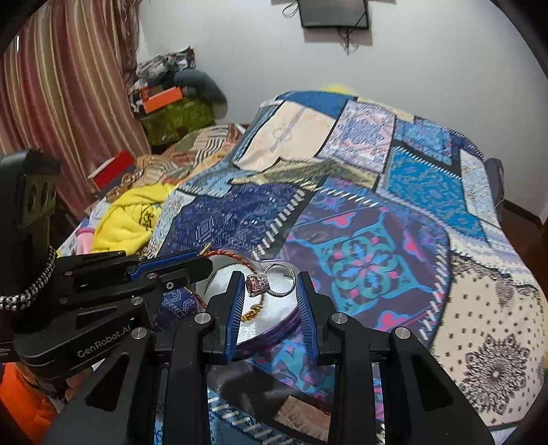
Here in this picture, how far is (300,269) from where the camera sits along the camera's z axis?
0.693ft

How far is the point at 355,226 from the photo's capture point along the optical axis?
22.4cm

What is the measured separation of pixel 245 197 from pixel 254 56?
1.385 meters

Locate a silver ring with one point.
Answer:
(271, 282)

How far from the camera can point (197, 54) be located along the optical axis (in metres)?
1.195

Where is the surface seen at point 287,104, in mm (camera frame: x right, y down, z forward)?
(60, -361, 551)

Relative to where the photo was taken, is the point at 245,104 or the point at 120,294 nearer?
the point at 120,294

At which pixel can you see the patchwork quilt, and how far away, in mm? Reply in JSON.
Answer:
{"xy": [377, 212], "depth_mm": 233}

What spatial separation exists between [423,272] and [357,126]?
0.481 meters

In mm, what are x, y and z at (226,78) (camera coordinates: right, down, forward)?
(-309, -1125, 1298)

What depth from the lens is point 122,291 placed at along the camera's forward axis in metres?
0.089

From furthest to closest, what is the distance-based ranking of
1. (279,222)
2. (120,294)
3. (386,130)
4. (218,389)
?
(386,130), (279,222), (218,389), (120,294)

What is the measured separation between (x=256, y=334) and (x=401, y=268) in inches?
6.02

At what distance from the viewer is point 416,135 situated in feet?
1.483

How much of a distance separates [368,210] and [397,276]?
9.2cm

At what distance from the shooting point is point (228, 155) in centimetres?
51.6

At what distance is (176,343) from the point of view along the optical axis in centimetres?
6.0

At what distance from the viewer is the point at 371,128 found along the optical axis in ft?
1.629

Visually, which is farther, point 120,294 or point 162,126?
point 162,126
